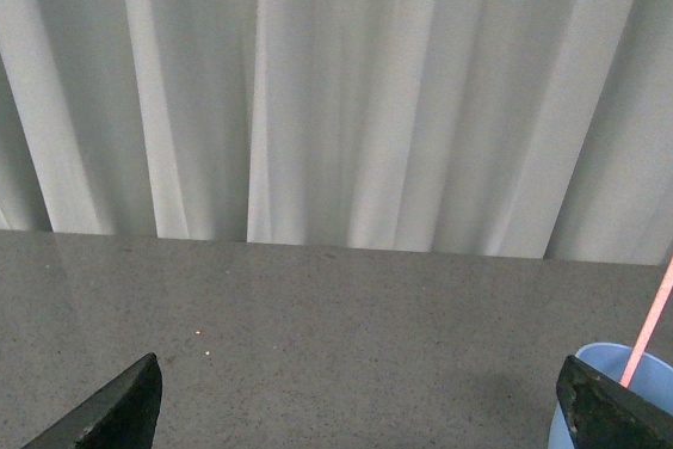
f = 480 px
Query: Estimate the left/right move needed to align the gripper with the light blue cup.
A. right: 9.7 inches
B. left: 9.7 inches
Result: A
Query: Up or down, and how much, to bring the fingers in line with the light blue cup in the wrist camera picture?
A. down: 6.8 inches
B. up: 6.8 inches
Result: A
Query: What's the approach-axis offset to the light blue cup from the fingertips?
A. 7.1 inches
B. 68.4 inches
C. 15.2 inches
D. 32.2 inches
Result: A
